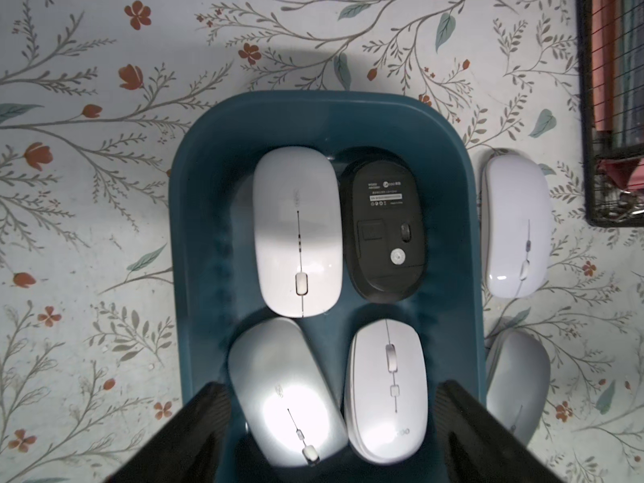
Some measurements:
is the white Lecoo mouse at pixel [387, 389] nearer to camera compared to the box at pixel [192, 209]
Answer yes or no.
No

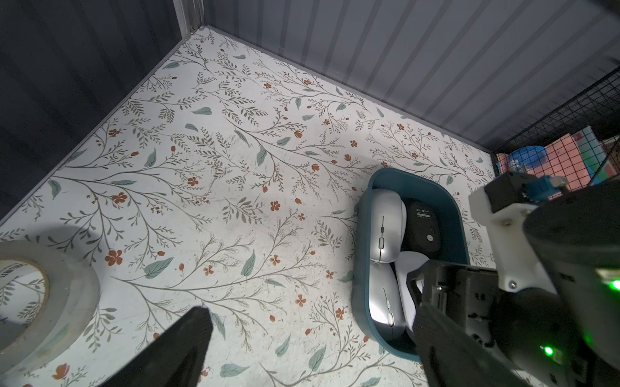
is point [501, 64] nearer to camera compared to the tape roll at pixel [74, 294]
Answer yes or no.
No

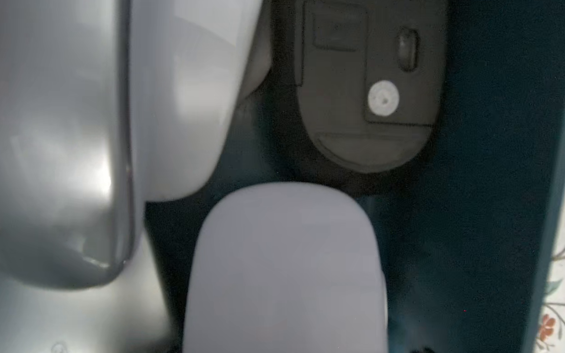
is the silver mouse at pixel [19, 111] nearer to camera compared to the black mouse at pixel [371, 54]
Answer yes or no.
Yes

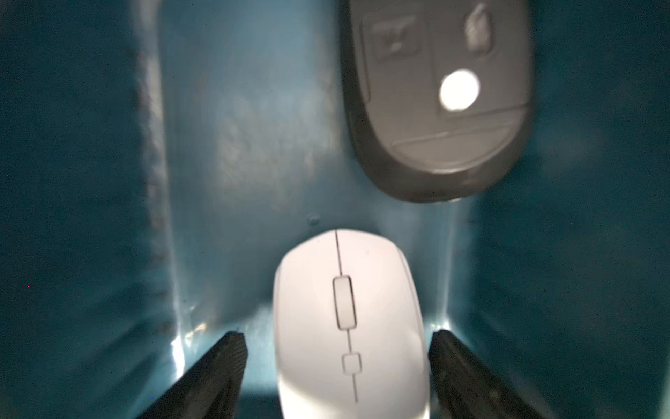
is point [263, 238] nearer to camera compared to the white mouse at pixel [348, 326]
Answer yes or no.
No

